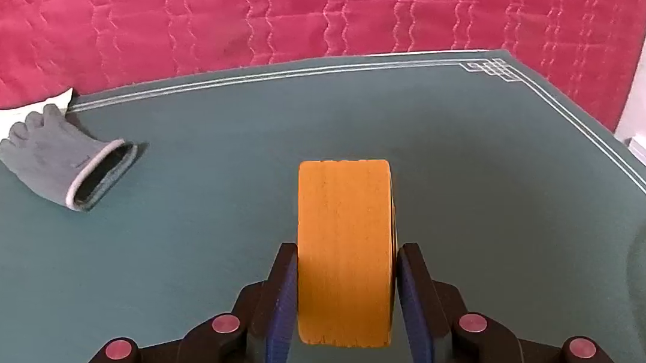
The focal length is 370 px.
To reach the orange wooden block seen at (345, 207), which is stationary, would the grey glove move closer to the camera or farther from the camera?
closer

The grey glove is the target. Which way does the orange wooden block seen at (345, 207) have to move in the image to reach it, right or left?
left

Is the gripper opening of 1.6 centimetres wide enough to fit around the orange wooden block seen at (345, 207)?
nope

